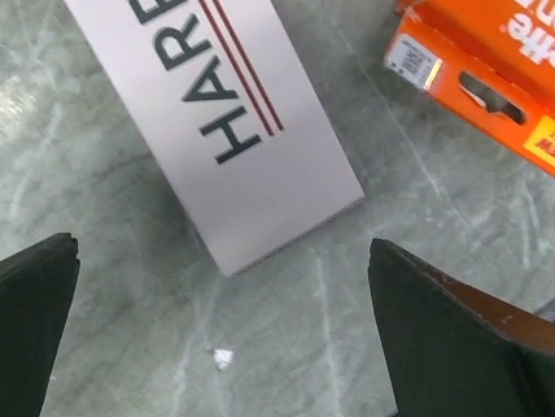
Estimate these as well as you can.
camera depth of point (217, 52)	0.153 meters.
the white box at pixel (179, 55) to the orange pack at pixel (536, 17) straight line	0.136 meters.
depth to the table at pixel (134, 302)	0.201 meters.
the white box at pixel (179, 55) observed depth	0.151 meters.
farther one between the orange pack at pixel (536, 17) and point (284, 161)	The orange pack at pixel (536, 17).
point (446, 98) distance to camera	0.196 meters.
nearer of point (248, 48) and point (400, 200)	Point (248, 48).
